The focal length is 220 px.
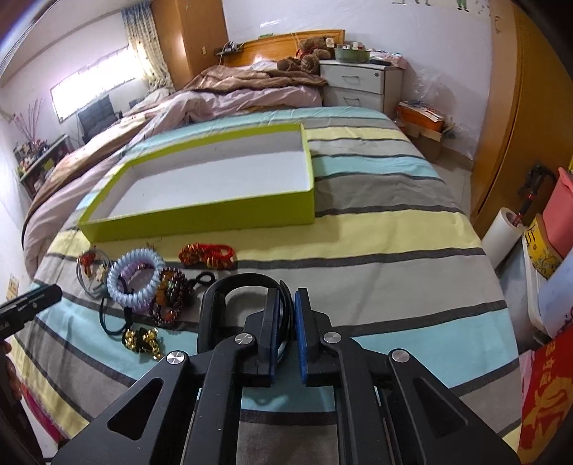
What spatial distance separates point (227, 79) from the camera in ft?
3.33

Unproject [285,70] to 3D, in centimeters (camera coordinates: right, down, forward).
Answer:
(0.3, -109.2, 110.6)

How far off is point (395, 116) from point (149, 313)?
4.832 feet

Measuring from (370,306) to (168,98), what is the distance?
2341mm

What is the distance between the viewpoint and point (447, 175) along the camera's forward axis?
105.3 centimetres

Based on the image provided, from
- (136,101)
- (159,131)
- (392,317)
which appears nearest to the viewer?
(392,317)

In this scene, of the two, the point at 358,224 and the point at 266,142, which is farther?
the point at 266,142

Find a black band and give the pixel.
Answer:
(229, 286)

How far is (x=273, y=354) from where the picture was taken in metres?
0.07

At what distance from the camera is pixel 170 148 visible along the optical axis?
0.27 meters

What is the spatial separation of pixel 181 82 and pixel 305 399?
2883 mm

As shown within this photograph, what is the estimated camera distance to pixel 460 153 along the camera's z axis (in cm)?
107.0

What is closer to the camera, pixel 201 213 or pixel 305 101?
pixel 201 213

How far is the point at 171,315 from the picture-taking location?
12.7 cm

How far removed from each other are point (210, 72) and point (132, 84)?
4.041 ft

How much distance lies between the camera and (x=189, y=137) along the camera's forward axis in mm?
370

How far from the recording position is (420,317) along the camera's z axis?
113 mm

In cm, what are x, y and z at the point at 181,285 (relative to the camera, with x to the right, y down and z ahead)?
(-6.7, 2.9, 13.0)
